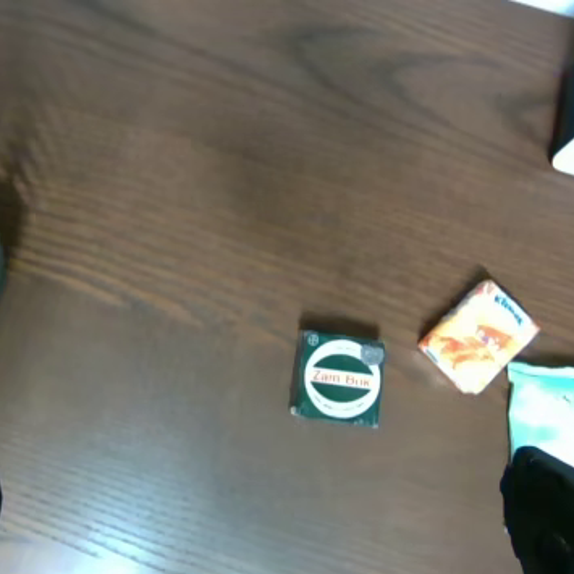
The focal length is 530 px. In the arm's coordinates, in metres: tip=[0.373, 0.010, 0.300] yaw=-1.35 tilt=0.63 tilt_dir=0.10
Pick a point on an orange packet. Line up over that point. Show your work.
Orange packet: pixel (485, 332)
Going straight down, the gripper lands at: (208, 404)
Error right in the image ≈ 0.203 m
Error up in the image ≈ 0.055 m
Image right, in the arm's axes = (cos(yaw), sin(yaw)) = (cos(-1.35), sin(-1.35)) = (0.219, -0.976)
Image up, in the arm's axes = (-sin(yaw), cos(yaw)) = (0.976, 0.219)
Move = error right × image right + error up × image up = 0.203 × (0.219, -0.976) + 0.055 × (0.976, 0.219) = (0.098, -0.186) m
Goal = tip + move = (0.373, 0.010) + (0.098, -0.186) = (0.471, -0.176) m
Distance to move = √(0.098² + (-0.186)²) = 0.210 m
Lined up already (within 0.02 m)? 0.210 ≥ 0.02, so no
